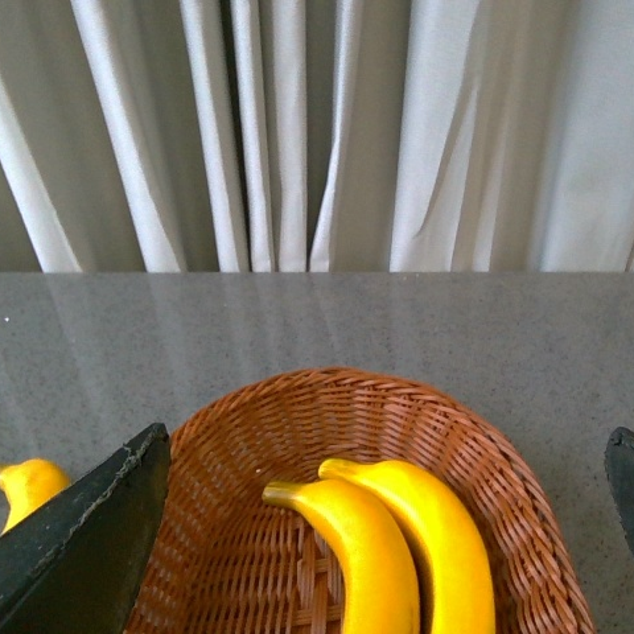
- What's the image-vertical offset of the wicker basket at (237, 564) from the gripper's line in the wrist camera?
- Down: 22.1 cm
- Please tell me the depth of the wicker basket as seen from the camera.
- About 32.3 cm
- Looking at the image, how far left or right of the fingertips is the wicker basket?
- Left: 7.5 cm
